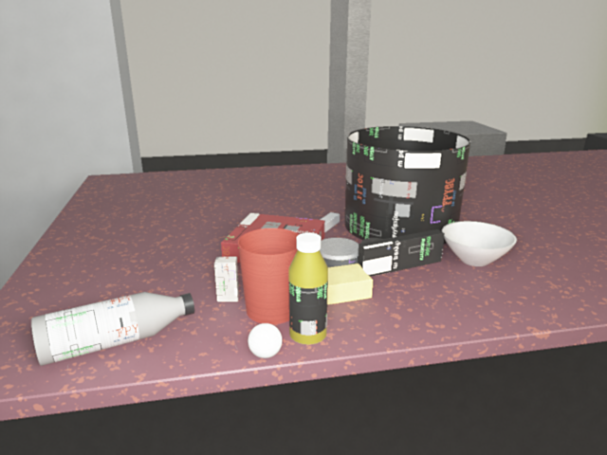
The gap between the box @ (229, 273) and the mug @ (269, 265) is 1.6cm.
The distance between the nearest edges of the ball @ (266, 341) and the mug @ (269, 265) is 4.5cm.
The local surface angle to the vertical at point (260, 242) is 3°.
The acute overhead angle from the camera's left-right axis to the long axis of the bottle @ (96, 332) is 28°.
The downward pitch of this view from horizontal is 23°.
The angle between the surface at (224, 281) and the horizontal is 90°.
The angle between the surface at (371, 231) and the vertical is 1°.
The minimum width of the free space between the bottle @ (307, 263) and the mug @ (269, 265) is 0.9cm.
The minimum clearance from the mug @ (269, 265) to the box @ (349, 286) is 2.3cm.
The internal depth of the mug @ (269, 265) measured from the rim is 11.0cm.
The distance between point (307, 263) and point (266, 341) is 10.9cm.
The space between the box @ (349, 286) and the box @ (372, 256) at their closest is 1.2cm.
